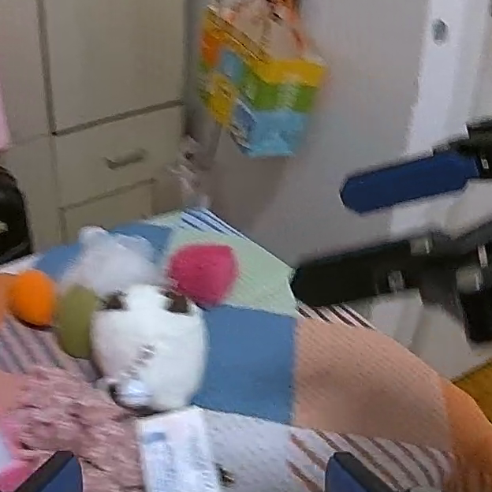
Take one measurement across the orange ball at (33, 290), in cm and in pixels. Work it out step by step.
Actual span ≈ 4.4 cm
Edges: (27, 324), (37, 270)
Apparent span = √((37 - 27)² + (324 - 270)²) = 55 px
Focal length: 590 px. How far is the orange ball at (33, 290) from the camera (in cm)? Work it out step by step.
Distance = focal length × actual span / apparent span = 590 × 4.4 / 55 = 47.2 cm
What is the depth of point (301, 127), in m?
1.00
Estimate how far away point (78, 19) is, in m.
1.07
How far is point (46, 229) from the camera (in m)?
1.32
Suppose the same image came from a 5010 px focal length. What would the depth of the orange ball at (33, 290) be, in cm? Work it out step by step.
Distance = focal length × actual span / apparent span = 5010 × 4.4 / 55 = 400.8 cm
